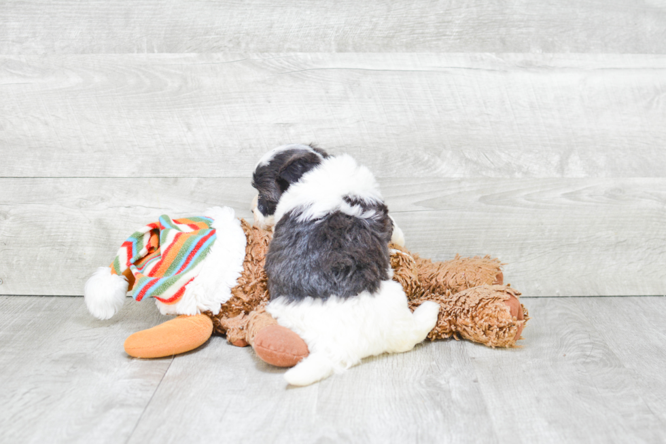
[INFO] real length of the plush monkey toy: 45.0 cm
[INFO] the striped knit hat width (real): 10.0 cm
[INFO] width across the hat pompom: 5.3 cm
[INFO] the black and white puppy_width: 13.4 cm
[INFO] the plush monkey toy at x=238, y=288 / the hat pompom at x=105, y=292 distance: 13.2 cm
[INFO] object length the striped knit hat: 17.4 cm
